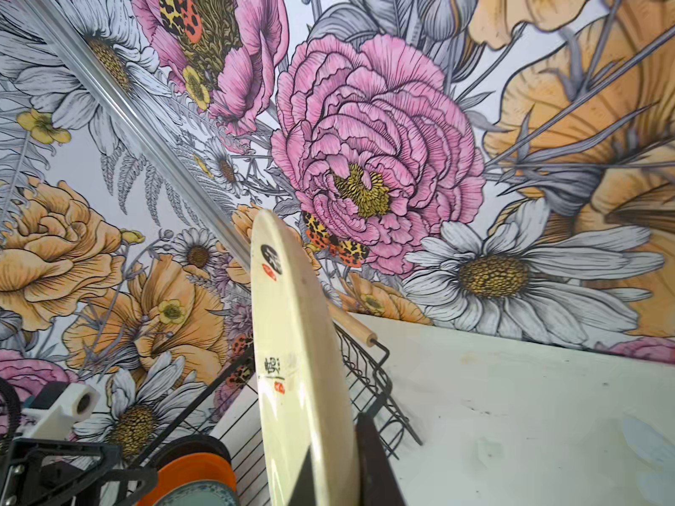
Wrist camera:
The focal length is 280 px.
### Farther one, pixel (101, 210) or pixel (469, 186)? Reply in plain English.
Between pixel (101, 210) and pixel (469, 186), the one lying at greater depth is pixel (101, 210).

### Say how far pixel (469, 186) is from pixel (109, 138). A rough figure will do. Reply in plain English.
Pixel (469, 186) and pixel (109, 138) are 74cm apart.

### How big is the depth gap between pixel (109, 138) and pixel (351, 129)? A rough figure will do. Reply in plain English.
The distance from the camera to pixel (109, 138) exceeds that to pixel (351, 129) by 25cm.

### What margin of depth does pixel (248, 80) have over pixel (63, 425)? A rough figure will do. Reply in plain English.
The extra depth of pixel (248, 80) over pixel (63, 425) is 14cm.

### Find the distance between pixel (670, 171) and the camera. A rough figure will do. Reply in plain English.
In camera coordinates, pixel (670, 171) has a depth of 24cm.

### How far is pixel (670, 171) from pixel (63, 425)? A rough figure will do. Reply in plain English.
Between pixel (670, 171) and pixel (63, 425), the distance is 63cm.

